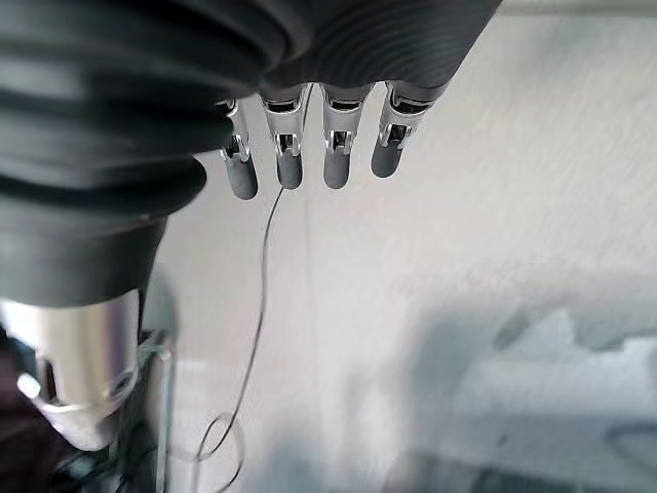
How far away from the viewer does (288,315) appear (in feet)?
2.48

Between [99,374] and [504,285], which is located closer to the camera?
[99,374]

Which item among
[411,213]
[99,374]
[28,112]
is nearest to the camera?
[28,112]

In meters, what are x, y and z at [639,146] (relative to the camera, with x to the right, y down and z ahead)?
(0.419, -0.148, 0.414)

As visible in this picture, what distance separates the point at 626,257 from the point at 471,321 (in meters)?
0.20

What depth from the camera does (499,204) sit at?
51.0 centimetres

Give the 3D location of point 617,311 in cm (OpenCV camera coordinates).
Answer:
(38.0, 6.2, 40.7)

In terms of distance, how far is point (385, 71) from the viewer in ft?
0.22

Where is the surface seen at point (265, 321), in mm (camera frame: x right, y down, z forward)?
(-117, 148, 799)

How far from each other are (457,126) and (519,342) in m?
0.37

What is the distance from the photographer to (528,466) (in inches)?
17.16

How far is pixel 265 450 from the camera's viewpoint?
73.5 centimetres

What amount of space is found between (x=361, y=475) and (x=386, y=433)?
8.9 cm

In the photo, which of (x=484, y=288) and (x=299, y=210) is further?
(x=299, y=210)

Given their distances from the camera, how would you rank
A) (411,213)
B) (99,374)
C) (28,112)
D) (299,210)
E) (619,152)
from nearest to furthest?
(28,112), (99,374), (619,152), (411,213), (299,210)

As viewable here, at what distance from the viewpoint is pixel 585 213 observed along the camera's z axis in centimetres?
44.2

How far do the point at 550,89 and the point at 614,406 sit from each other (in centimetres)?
44.4

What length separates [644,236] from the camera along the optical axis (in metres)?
0.40

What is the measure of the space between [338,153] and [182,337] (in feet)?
3.21

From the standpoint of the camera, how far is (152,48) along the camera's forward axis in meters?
0.04

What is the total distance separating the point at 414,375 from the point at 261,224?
20.02 inches

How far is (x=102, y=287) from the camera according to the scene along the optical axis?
0.204 feet

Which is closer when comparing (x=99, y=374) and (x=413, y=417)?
(x=99, y=374)
